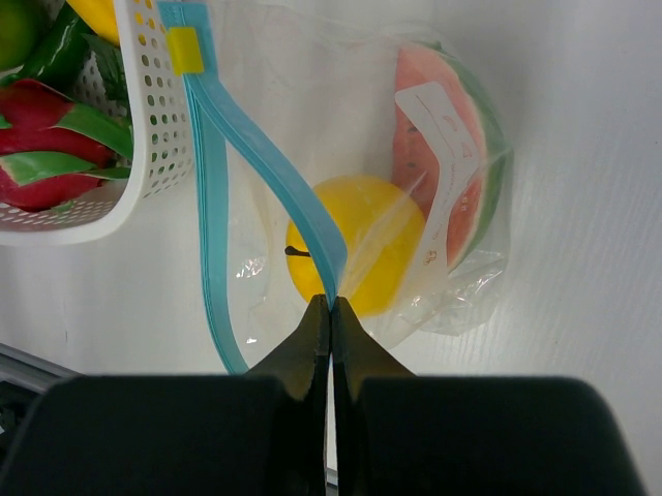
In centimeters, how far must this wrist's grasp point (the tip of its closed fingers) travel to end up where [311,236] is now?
3.2

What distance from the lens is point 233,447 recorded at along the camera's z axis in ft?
0.101

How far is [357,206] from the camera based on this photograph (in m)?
0.213

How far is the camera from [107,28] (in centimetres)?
26.1

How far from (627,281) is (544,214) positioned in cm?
6.4

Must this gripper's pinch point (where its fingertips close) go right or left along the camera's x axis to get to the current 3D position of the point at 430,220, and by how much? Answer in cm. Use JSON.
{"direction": "right", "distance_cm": 5.7}

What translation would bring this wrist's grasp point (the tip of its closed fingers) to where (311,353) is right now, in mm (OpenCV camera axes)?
(-3, 4, -58)

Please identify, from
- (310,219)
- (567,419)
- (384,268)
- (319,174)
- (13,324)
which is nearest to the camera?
(567,419)

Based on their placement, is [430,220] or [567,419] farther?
[430,220]

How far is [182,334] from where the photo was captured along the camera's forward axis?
15.06 inches

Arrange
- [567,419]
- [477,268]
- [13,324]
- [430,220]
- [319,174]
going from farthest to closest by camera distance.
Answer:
[13,324] > [319,174] > [477,268] > [430,220] > [567,419]

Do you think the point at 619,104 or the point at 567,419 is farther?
the point at 619,104

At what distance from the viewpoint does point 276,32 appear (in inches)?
11.08

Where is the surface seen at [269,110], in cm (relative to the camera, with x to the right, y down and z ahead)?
(-4.8, -10.5, 29.7)

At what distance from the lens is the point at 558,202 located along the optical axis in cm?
24.9

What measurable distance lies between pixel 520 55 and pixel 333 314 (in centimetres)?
20.7

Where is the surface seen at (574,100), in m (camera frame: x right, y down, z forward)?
(0.139, -0.088, 0.233)

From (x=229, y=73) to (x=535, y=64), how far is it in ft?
0.685

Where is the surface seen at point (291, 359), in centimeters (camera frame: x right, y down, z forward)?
(-1.0, 2.3, 8.8)

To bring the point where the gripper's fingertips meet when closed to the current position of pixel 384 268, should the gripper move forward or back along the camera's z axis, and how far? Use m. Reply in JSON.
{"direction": "forward", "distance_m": 0.061}

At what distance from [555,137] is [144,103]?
0.801 feet

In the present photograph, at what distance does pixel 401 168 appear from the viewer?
0.267 m

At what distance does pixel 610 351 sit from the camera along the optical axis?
26.0 centimetres

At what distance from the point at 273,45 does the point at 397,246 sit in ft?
0.579

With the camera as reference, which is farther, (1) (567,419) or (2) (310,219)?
(2) (310,219)

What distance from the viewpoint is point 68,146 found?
290 mm

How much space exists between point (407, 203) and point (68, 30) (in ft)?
0.976
